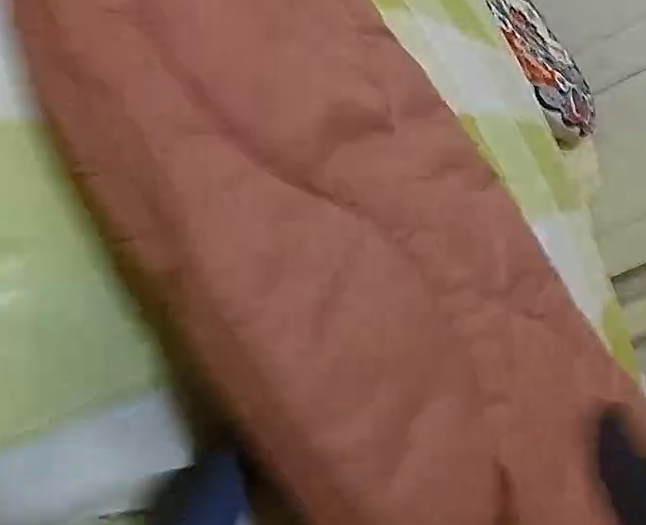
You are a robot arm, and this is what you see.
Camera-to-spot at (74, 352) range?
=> Roughly 4.3 inches
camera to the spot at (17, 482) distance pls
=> Roughly 3.6 inches
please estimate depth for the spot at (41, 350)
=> Roughly 4.1 inches
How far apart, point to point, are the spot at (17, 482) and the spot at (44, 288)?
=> Roughly 1.5 inches
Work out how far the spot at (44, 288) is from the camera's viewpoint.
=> Roughly 4.3 inches
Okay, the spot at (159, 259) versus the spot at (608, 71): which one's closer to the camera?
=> The spot at (159, 259)
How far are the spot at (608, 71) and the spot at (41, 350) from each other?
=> Roughly 41.4 inches
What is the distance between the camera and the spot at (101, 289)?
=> Roughly 4.6 inches
